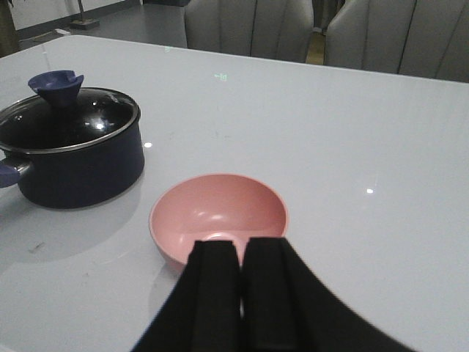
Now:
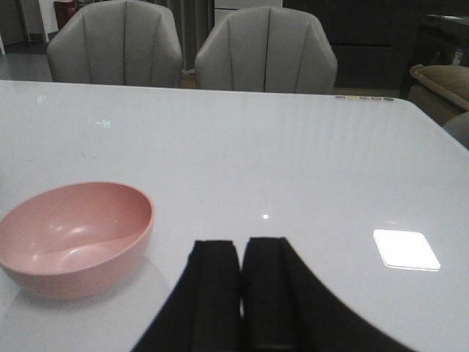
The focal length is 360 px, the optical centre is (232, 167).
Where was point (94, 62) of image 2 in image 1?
[224, 25]
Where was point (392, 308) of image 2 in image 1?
out of view
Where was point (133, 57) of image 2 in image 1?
[262, 21]
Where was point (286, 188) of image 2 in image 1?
[423, 202]
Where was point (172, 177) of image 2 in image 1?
[298, 170]
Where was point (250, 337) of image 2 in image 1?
on the gripper
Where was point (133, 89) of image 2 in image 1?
[263, 62]
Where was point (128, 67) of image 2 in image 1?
[256, 31]
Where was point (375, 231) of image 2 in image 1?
out of view
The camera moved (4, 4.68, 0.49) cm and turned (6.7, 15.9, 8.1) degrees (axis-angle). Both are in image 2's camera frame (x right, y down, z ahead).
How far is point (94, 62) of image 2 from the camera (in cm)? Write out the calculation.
Same point in image 1: (224, 25)
Lens distortion: small
With the camera's turn undone = (224, 25) rotated by (-6.7, -15.9, -8.1) degrees = (106, 75)
Parallax in y = 75 - 62 = 13 px
Pixels from centre = 75 - 167 = -92 px
Depth = (focal length · move down - pixels from centre · move ahead) / parallax = (360 · 4.68 - (-92) · 0.49) / 13 = (1684.8 - (-45.08)) / 13 = 1729.88 / 13 = 133.1 cm
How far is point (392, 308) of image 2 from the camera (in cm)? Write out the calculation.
Same point in image 1: out of view, so can't triangulate
Depth by eye ≈ 31.8 cm
